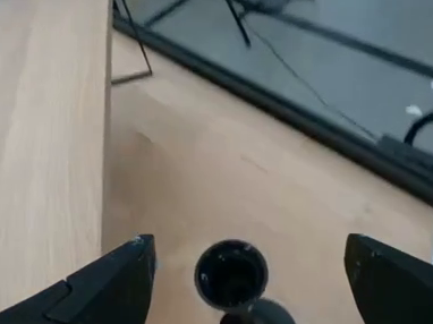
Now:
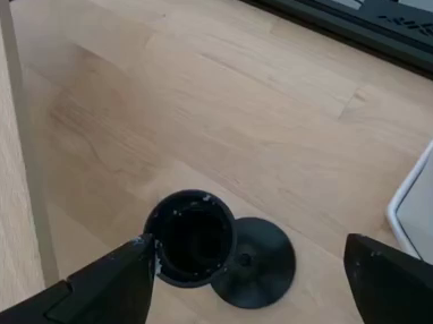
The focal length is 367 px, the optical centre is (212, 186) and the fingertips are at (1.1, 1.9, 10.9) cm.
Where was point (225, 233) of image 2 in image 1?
[255, 285]
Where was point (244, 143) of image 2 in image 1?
[267, 234]
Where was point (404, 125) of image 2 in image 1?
[402, 235]
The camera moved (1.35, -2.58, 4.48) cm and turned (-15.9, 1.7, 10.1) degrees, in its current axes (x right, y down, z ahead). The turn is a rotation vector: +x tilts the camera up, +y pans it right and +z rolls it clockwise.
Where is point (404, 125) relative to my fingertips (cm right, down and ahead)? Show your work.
Match in image 1: (402, 235)
Lens distortion: small, but there's too little parallax to triangulate reliably
Depth ≈ 28.5 cm
Right of the camera = (x - centre x) × depth / focal length = (404 - 212) × 28.5 / 367 = 14.9 cm
Down from the camera = (y - centre y) × depth / focal length = (125 - 186) × 28.5 / 367 = -4.7 cm
Offset = (right, down, depth) - fingertips = (14.9, -4.7, 28.5) - (1.1, 1.9, 10.9) = (13.8, -6.6, 17.6) cm
Between the fingers? no
